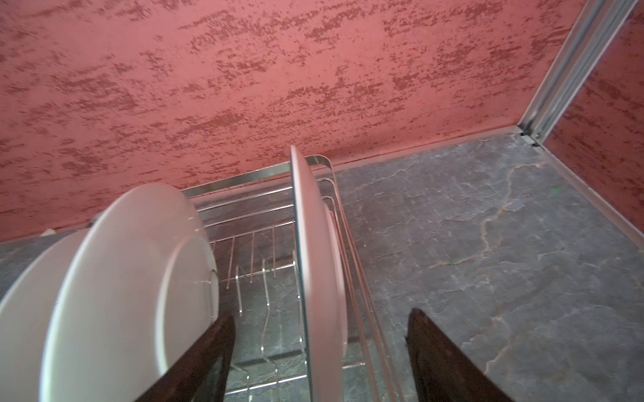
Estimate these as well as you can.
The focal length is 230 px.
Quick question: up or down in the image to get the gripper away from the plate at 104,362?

up

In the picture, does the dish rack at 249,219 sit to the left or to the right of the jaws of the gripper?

left

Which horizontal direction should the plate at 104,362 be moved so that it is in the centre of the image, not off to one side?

right

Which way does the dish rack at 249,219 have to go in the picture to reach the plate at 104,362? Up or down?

down

